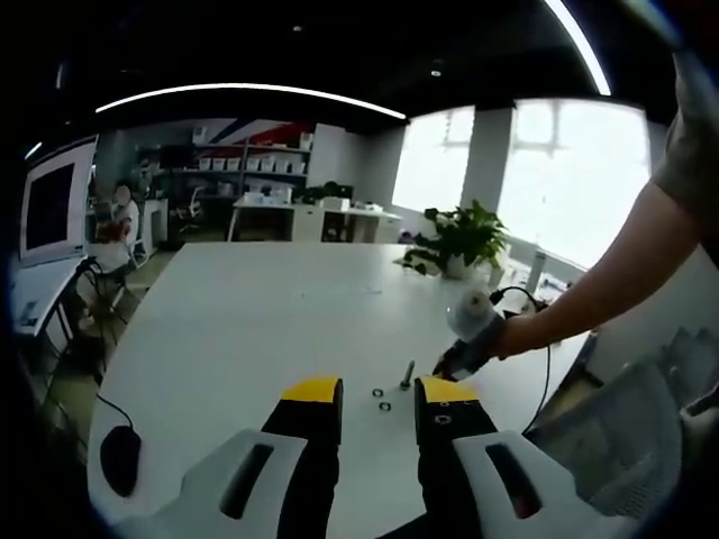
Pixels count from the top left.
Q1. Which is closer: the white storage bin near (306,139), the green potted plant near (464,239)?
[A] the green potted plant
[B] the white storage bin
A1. A

